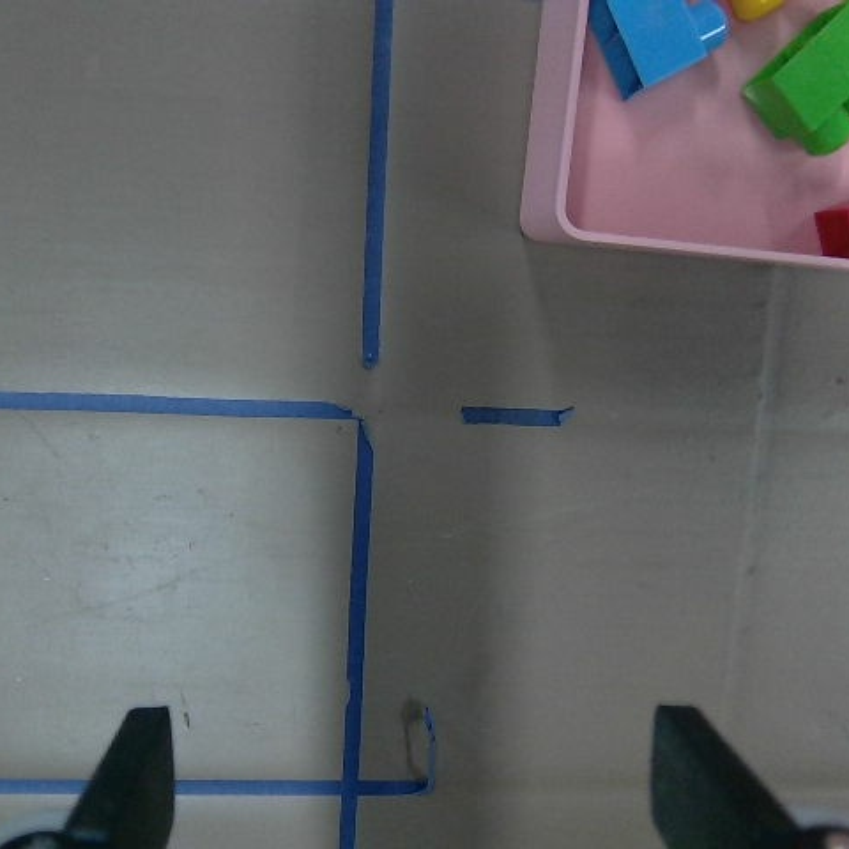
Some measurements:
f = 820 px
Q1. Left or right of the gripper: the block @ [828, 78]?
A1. Right.

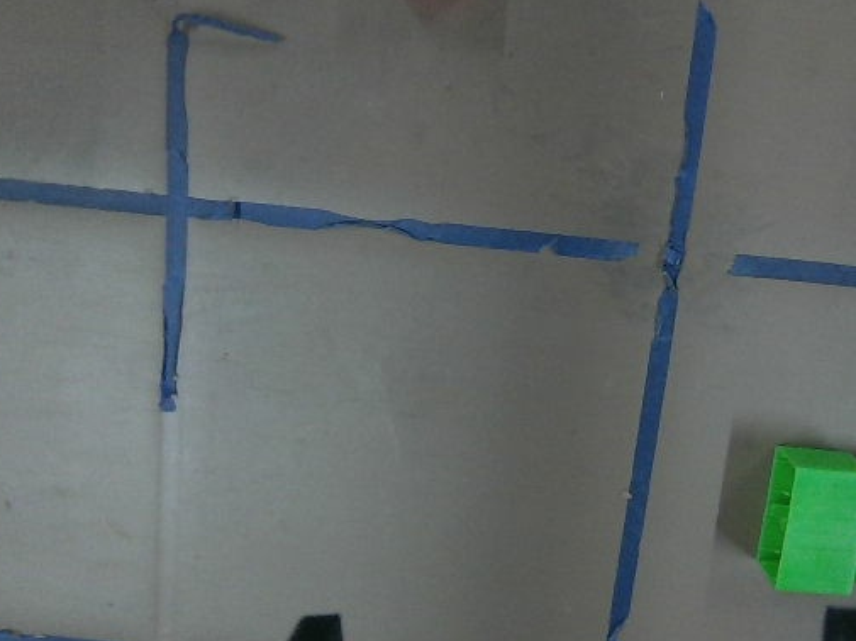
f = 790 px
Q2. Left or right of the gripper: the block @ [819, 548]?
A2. Right.

